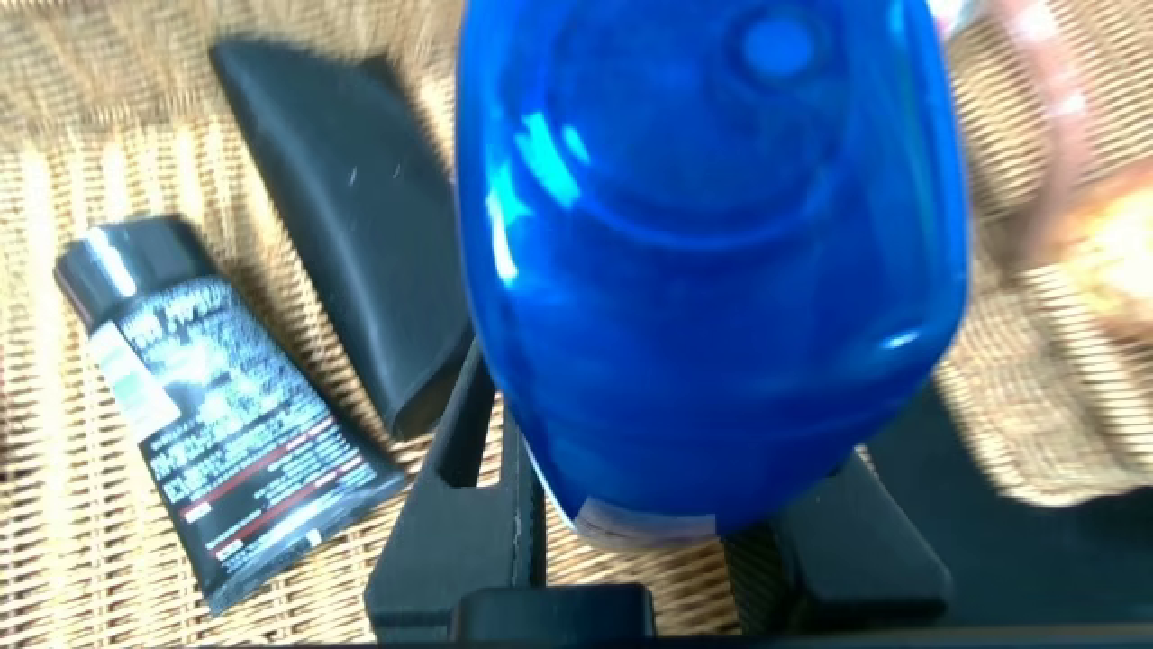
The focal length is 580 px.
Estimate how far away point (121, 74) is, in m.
0.248
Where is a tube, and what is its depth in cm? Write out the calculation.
Pixel: (217, 404)
Edge pixels: (91, 232), (310, 547)
Size in the image = sqrt((310 - 91)**2 + (547 - 232)**2) = 384 px
True size ~ 13.3 cm
Depth = focal length * true size / size in the image = 580 * 13.3 / 384 = 20.1 cm
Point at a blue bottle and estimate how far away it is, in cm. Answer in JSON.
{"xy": [712, 271], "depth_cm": 5.1}
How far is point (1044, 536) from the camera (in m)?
0.237
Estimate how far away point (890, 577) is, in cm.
6.8
